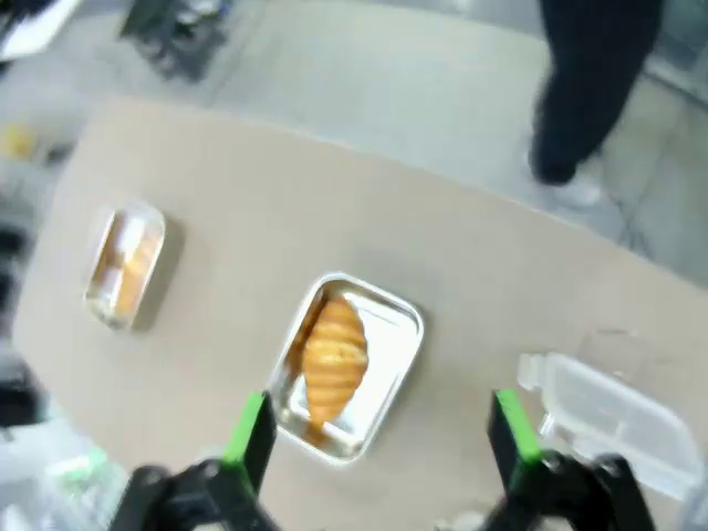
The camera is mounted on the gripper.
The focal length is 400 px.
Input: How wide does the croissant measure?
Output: 6.9 centimeters
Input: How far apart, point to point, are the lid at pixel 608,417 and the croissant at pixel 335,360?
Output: 27.3 centimeters
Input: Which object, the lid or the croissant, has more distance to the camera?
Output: the croissant
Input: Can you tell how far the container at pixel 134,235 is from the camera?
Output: 56.3 centimeters
